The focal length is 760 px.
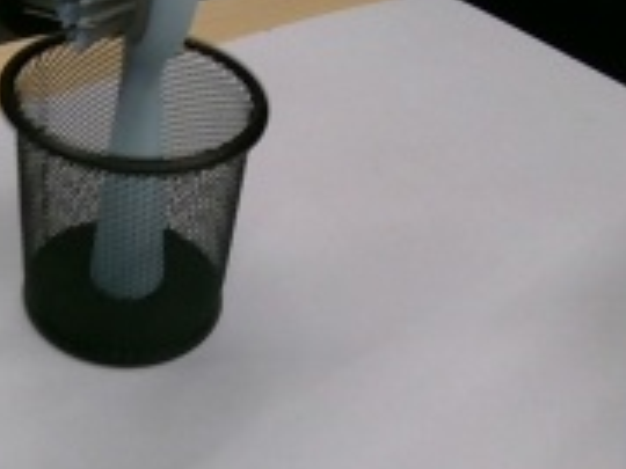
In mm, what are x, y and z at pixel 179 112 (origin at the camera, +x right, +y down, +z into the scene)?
(-53, -47, 296)

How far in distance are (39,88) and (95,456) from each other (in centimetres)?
12.9

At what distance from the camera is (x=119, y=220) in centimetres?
23.7

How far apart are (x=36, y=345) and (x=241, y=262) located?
0.102 m

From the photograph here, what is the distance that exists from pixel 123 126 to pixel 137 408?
102mm

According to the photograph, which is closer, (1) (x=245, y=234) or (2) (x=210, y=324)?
(2) (x=210, y=324)

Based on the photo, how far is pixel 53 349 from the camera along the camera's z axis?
28.2 centimetres

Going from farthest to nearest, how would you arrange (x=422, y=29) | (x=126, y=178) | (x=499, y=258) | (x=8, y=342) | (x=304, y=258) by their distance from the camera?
(x=422, y=29) → (x=499, y=258) → (x=304, y=258) → (x=8, y=342) → (x=126, y=178)

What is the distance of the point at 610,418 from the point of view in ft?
1.052

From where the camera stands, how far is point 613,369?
343 mm

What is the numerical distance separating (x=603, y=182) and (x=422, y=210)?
0.126m

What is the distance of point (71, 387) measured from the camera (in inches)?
10.63

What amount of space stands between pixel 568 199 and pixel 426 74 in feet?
0.444

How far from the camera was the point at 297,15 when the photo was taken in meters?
0.601

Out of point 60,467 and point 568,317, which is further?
point 568,317

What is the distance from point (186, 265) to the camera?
26.3 cm

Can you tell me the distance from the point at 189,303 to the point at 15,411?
0.243 feet

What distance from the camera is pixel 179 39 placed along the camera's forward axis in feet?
0.717

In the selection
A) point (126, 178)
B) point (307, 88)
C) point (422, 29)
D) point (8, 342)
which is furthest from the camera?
point (422, 29)

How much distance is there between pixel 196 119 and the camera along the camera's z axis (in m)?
0.293

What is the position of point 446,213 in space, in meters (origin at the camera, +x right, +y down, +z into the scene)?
(0.068, -0.010, 0.406)

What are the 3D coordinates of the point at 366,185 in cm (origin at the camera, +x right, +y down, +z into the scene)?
(2.7, -2.5, 41.1)
